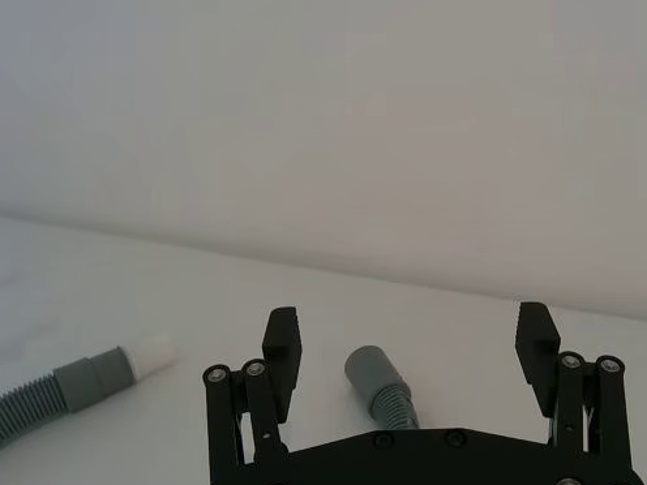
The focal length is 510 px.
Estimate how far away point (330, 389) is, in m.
0.328
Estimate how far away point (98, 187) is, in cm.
48.2
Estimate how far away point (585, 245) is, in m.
0.395
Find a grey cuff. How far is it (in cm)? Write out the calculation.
Location: (371, 374)
Edges: (356, 391), (394, 367)
Apparent size = √((394 − 356)² + (391 − 367)²) = 45 px
Physical size ≈ 2.5 cm
Depth = focal length × physical size / apparent size = 510 × 2.5 / 45 = 28.3 cm
